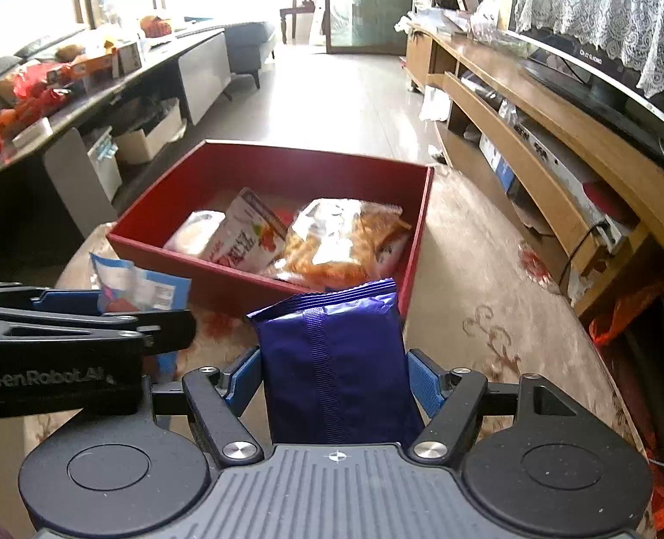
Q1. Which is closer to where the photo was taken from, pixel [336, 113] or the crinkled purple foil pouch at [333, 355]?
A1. The crinkled purple foil pouch at [333, 355].

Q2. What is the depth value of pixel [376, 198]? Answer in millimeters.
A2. 333 millimeters.

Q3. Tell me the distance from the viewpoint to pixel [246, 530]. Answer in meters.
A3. 0.035 meters.

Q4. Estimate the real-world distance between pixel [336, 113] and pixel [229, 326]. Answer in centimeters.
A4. 116.4 centimeters.

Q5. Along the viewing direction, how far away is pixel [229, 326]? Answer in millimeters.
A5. 263 millimeters.

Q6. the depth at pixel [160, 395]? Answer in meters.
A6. 0.079 meters.

